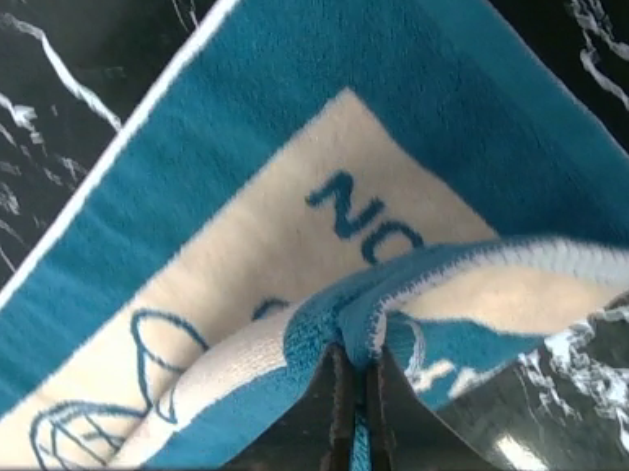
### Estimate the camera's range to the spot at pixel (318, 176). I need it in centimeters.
Somewhere near 25.5 centimeters.

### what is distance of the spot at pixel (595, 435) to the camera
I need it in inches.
Roughly 10.9 inches.

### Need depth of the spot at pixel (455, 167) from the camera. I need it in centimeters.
Estimated at 23.1 centimeters.

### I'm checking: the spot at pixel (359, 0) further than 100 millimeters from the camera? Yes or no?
Yes.

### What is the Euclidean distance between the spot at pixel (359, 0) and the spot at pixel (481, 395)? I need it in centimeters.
Best guess: 18.0 centimeters.

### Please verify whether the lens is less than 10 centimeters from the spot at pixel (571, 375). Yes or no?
No.

